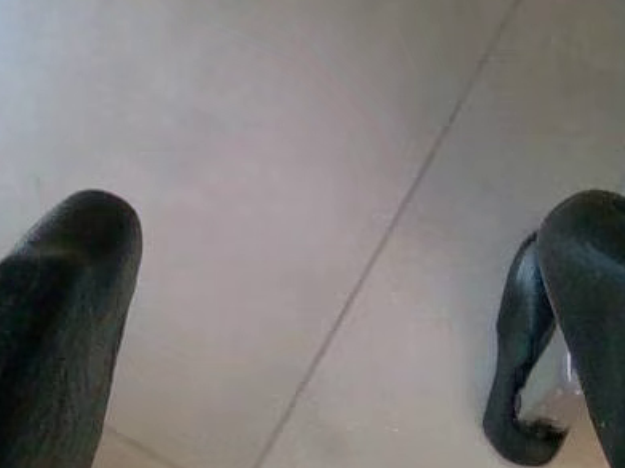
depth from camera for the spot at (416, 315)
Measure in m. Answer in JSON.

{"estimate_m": 0.580}

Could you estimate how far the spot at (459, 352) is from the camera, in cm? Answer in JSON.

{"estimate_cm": 57.9}

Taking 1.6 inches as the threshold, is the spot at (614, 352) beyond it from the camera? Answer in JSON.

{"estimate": true}

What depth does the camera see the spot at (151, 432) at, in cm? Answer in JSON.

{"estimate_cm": 60.0}

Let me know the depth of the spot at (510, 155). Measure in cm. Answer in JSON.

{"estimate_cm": 56.0}

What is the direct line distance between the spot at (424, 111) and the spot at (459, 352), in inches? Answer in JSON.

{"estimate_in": 8.4}

